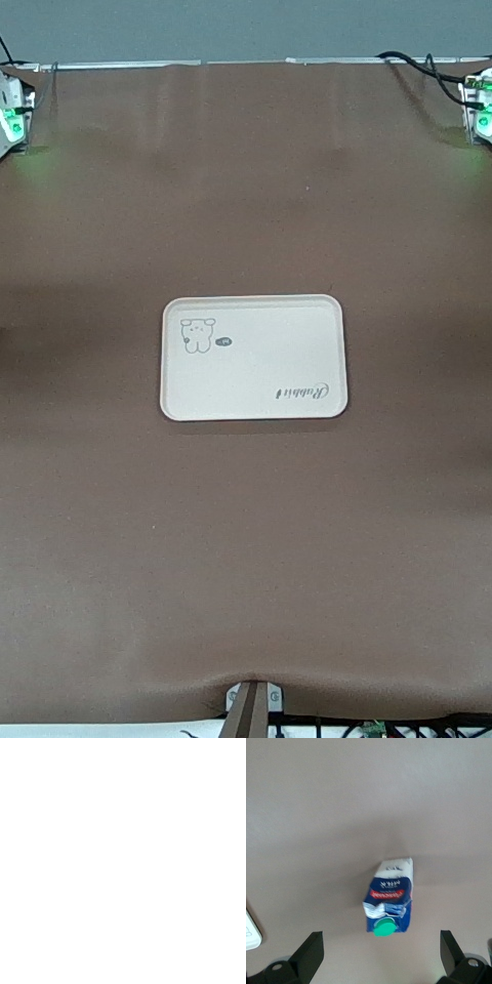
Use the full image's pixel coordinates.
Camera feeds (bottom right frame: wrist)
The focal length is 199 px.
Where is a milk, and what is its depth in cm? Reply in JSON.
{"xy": [391, 894], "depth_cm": 32.2}
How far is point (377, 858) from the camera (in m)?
0.48
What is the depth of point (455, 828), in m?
0.46
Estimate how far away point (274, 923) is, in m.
0.55
